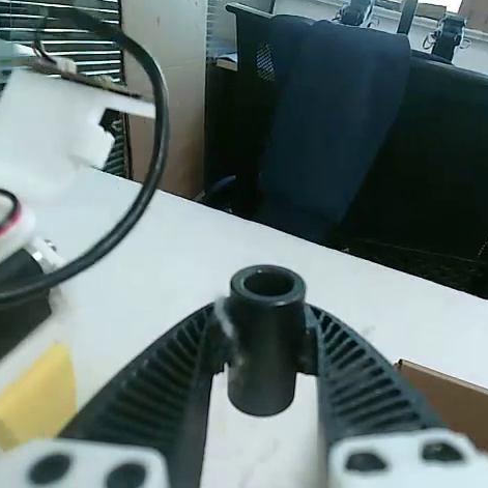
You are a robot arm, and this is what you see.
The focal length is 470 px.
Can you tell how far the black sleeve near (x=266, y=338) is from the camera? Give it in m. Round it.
~0.12 metres

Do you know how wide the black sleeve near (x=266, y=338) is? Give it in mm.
~21 millimetres

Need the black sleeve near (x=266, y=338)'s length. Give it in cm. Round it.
~4 centimetres

